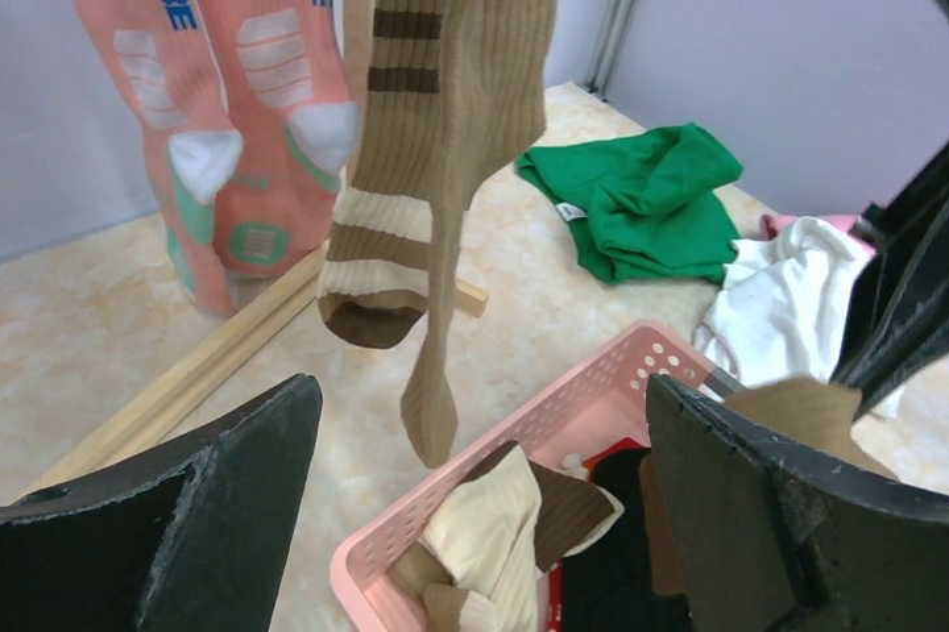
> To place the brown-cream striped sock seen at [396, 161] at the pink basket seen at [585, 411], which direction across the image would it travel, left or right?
Right
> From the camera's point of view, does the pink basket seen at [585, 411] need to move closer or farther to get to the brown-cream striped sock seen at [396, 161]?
Closer
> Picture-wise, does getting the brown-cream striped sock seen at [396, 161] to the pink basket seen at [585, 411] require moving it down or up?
Down
